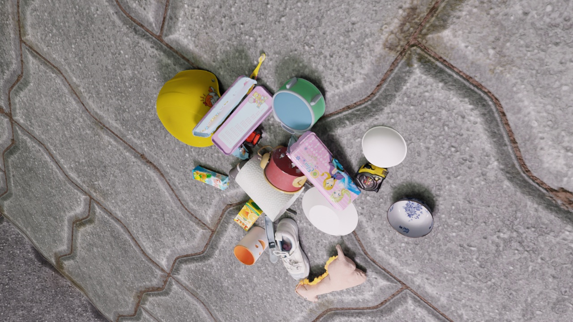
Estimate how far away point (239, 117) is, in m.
1.051
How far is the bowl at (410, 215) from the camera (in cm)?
102.2
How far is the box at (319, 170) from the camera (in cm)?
105.4
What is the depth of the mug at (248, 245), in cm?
135.8
